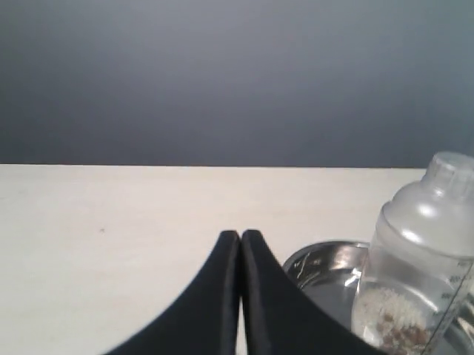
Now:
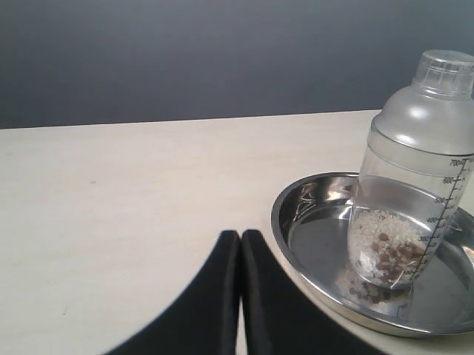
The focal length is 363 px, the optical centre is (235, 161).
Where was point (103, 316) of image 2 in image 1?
out of view
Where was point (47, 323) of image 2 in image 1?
out of view
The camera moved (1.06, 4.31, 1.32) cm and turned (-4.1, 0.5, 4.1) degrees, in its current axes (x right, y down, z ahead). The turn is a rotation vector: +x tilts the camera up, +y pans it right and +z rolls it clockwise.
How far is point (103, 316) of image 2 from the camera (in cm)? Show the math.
Match in image 1: out of view, so can't triangulate
Depth ≈ 32.2 cm
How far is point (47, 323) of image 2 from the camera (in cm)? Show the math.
Match in image 1: out of view, so can't triangulate
Depth ≈ 31.3 cm
